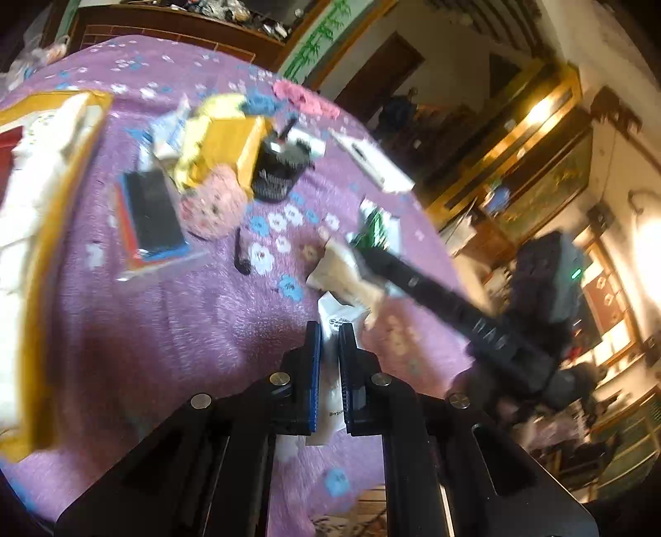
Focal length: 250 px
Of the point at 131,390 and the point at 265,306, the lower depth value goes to the point at 131,390.
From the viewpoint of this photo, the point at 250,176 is 19.3 centimetres away.
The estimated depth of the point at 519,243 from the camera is 332.5 centimetres.
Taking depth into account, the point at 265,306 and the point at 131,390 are 10.9 centimetres apart.
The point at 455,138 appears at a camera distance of 194.4 centimetres.
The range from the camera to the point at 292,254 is 22.5 centimetres.
